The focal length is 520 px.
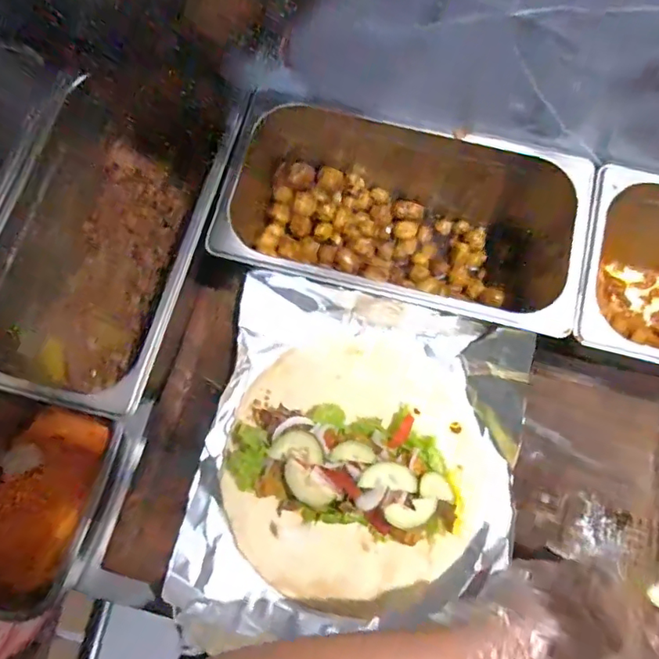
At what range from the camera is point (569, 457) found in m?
0.497

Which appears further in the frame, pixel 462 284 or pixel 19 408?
pixel 462 284

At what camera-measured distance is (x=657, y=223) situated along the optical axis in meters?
0.579

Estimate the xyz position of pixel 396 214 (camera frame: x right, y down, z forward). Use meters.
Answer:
(0.075, -0.129, 0.580)

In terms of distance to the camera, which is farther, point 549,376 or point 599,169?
point 549,376

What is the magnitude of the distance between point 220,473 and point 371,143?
36.7 centimetres

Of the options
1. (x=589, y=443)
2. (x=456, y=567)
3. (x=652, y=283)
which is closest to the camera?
(x=456, y=567)

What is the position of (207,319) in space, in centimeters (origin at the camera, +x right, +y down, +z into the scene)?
(-12.3, -1.0, 52.2)

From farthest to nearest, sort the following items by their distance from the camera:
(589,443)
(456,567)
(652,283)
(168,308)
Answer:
(652,283), (589,443), (456,567), (168,308)

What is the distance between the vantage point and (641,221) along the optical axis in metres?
0.579

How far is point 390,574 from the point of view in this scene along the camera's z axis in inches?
18.19

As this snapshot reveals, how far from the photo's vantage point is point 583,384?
52.9 cm

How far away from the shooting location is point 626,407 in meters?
0.524

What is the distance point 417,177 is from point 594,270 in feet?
0.702

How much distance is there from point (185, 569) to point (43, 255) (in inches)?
12.23

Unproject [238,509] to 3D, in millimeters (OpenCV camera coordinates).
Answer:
(-84, 165, 477)

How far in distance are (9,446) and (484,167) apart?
0.546 meters

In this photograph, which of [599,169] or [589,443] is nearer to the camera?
[599,169]

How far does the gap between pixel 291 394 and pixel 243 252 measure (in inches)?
5.76

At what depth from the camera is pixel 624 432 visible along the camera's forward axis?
1.700 ft

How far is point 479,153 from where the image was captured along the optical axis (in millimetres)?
557

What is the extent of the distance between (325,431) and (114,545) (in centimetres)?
21.5

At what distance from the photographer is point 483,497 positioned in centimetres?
48.9
